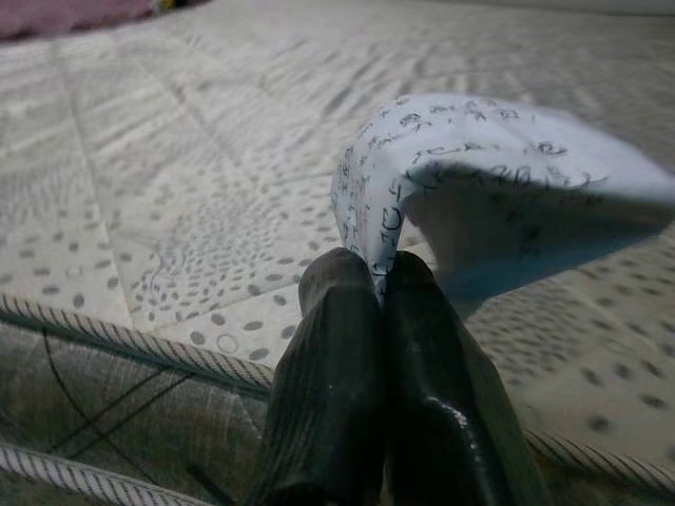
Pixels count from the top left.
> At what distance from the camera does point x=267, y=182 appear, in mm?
~296 mm
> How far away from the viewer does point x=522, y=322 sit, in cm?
~19 cm
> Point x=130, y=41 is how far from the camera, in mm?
~669 mm
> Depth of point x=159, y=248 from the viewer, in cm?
~23 cm
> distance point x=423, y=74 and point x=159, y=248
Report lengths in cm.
~45 cm
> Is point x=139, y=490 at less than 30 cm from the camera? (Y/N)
Y
